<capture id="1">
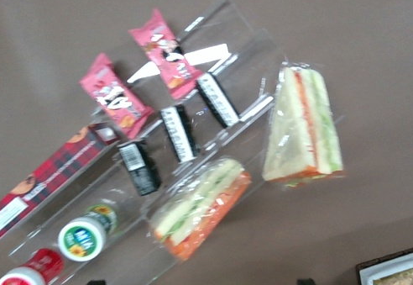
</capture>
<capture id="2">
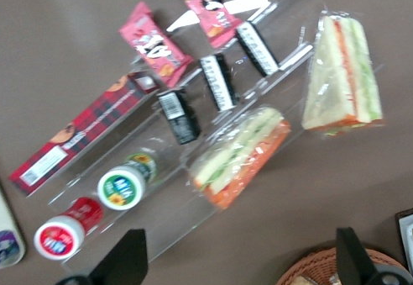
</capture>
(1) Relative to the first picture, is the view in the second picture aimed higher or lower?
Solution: Lower.
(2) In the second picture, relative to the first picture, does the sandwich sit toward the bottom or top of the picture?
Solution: Top.
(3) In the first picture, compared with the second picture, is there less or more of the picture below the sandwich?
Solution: Less.
